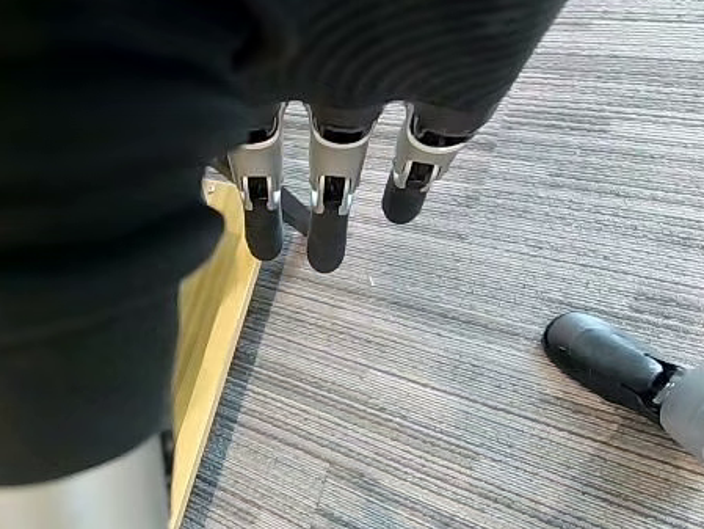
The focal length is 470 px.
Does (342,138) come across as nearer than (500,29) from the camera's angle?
No

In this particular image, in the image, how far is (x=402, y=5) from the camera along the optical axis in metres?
0.06

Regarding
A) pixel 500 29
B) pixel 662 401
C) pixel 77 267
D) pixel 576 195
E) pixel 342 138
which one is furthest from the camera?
pixel 576 195

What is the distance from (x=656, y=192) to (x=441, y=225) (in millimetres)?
222

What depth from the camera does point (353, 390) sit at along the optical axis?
1.939 feet

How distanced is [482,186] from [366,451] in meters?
0.35

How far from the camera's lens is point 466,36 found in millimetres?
70

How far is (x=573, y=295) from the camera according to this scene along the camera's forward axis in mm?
548

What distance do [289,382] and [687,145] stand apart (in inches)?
20.68

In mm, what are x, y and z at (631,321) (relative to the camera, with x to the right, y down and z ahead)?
(290, 60, 531)

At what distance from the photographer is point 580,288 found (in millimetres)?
548

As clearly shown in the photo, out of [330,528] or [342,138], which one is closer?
[342,138]

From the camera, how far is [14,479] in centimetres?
4.8

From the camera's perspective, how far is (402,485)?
1.829ft

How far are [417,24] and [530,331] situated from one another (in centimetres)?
53.2

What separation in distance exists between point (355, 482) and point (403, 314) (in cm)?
21.2

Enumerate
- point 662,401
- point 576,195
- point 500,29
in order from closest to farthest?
point 500,29, point 662,401, point 576,195

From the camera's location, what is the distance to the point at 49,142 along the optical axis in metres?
0.04

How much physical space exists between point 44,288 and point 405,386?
560mm

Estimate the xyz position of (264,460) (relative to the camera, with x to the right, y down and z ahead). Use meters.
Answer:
(-0.116, 0.258, 0.606)

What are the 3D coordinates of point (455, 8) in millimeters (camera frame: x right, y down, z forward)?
(13, -33, 64)

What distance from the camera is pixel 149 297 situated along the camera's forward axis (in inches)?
2.05

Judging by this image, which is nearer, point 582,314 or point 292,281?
point 582,314
